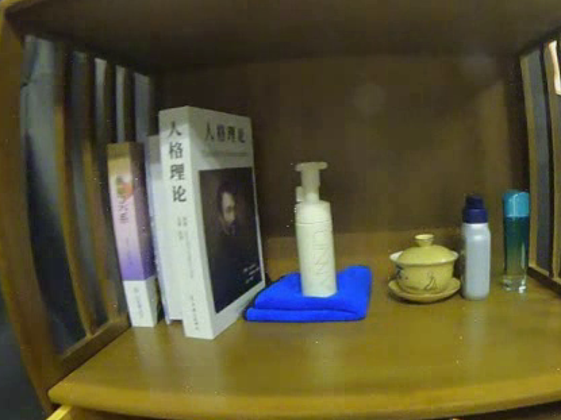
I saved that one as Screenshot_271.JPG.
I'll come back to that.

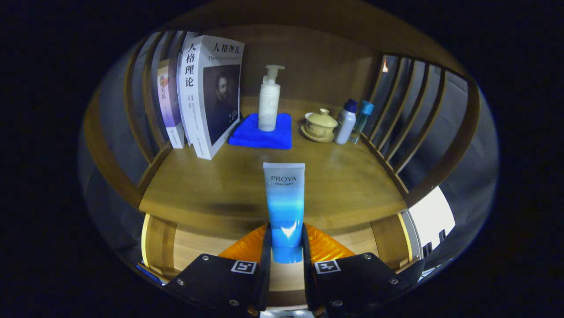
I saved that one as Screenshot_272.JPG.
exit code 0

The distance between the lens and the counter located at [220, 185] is 219 millimeters.
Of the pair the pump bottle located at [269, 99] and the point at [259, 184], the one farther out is the pump bottle located at [269, 99].
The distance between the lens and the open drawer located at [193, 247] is 204 millimeters.
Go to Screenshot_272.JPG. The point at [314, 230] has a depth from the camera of 126 millimeters.
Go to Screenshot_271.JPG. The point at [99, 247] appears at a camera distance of 458 millimeters.
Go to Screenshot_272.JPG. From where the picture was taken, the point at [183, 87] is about 142 millimeters away.
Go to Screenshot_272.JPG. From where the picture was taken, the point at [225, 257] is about 73 millimeters away.
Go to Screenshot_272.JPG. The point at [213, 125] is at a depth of 236 millimeters.
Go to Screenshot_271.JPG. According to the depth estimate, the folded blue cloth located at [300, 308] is 479 millimeters from the camera.
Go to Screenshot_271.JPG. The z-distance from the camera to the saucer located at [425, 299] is 483 millimeters.
